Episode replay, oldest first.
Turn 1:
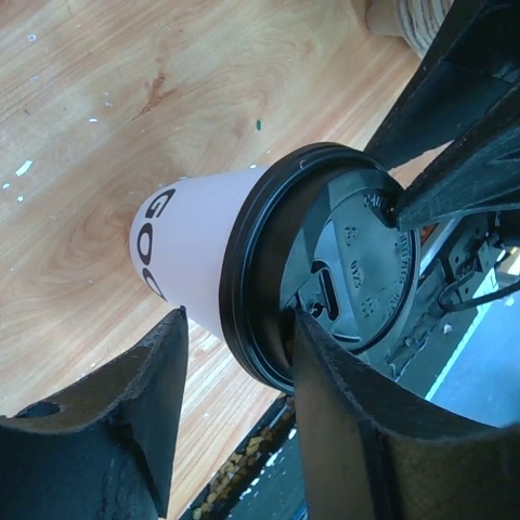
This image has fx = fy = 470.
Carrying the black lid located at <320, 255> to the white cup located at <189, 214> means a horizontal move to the left in the frame.
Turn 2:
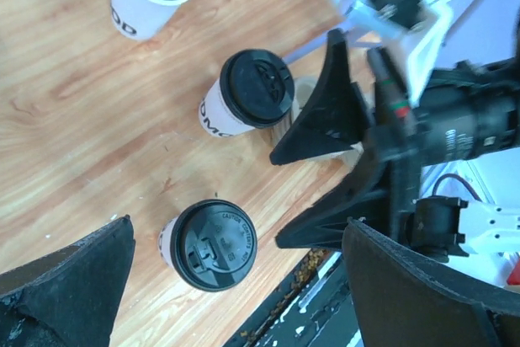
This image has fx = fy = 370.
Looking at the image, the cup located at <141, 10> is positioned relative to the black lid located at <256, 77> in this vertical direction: up.
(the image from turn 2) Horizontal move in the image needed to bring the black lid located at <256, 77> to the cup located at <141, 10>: left.
